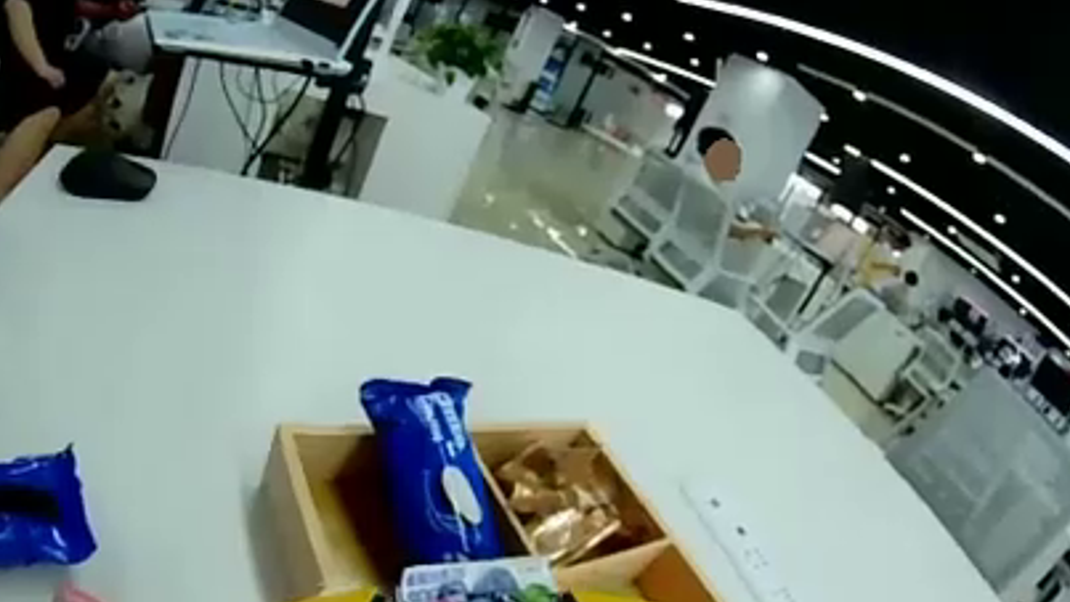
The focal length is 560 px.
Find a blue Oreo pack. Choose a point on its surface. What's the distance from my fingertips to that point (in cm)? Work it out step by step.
Where the fingertips would meet: pixel (520, 568), depth ~ 12.8 cm
Blue Oreo pack: pixel (434, 476), depth ~ 24.3 cm
Forward = object depth - fingertip depth = 24.3 - 12.8 = 11.5 cm
Right of the fingertips ~ -2.9 cm
Down from the fingertips ~ 0.5 cm
Straight-line distance = sqrt(forward**2 + right**2 + down**2) = sqrt(11.5**2 + (-2.9)**2 + 0.5**2) = 11.9 cm
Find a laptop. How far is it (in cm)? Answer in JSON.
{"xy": [309, 38], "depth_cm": 69.0}
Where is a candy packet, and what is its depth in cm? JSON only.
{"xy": [9, 515], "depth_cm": 14.7}
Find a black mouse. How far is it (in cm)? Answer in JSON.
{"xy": [96, 173], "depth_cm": 41.7}
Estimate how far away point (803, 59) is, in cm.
413.5
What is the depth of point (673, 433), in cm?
50.1
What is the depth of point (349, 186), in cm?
204.2
